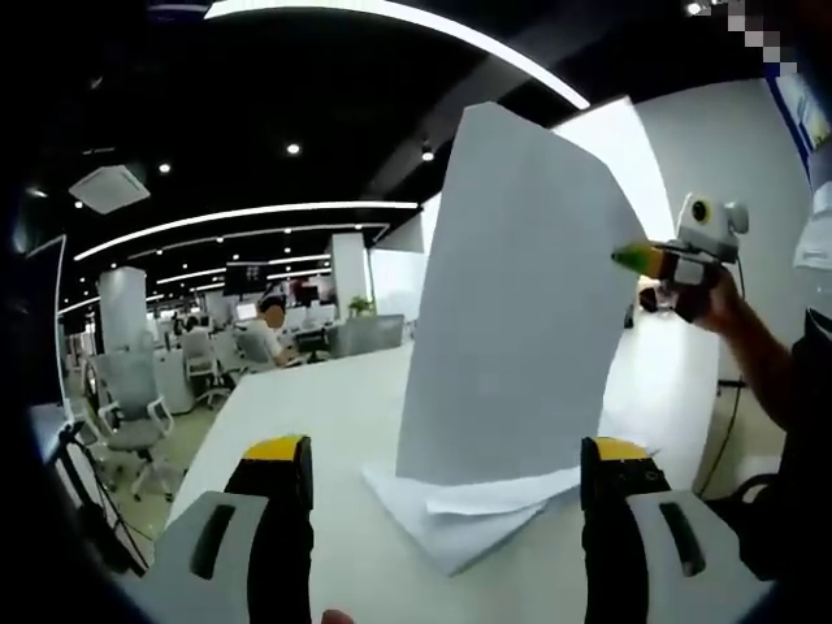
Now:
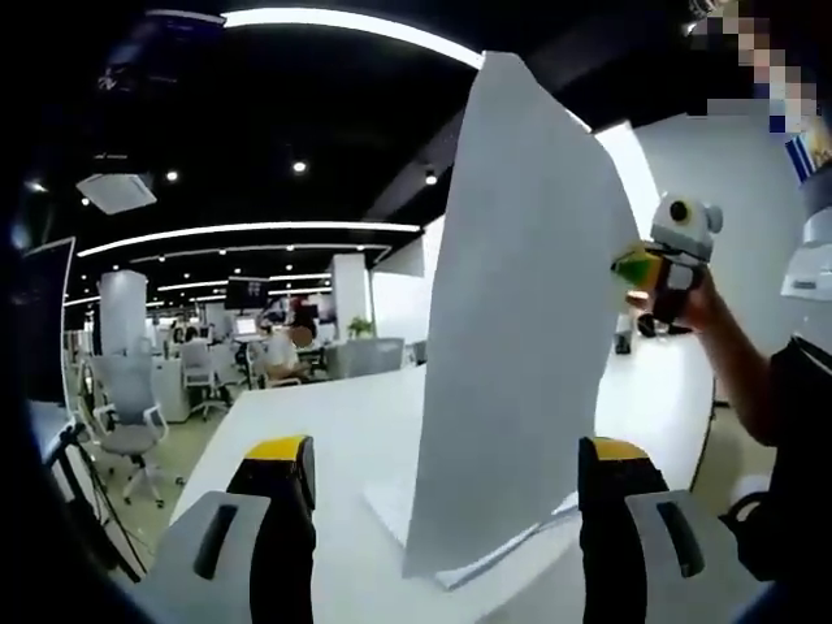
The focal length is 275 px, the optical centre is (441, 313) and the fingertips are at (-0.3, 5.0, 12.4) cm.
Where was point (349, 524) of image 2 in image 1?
[348, 500]
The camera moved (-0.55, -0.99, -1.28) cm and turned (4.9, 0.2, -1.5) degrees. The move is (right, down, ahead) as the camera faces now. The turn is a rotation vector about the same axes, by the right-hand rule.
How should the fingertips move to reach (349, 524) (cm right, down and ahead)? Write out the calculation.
Match in image 1: (348, 500)
Lens distortion: too large to triangulate
Estimated depth ≈ 24.4 cm
Right of the camera ≈ -11.2 cm
Down from the camera ≈ 25.5 cm
From the fingertips = (right, down, depth) - fingertips = (-11.2, 25.5, 24.4) - (-0.3, 5.0, 12.4) = (-10.9, 20.5, 12.0) cm
Is that point where the fingertips would close? no
